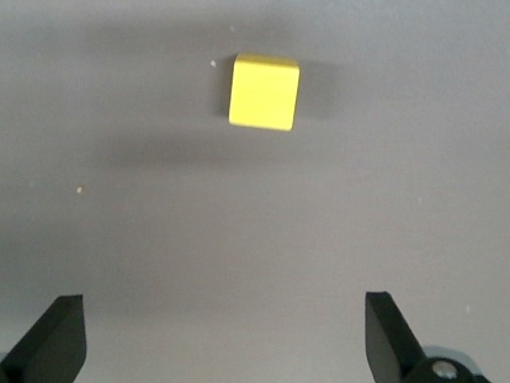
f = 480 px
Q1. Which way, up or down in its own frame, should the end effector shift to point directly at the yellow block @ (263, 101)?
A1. up

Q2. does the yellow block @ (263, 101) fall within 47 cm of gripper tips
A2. yes

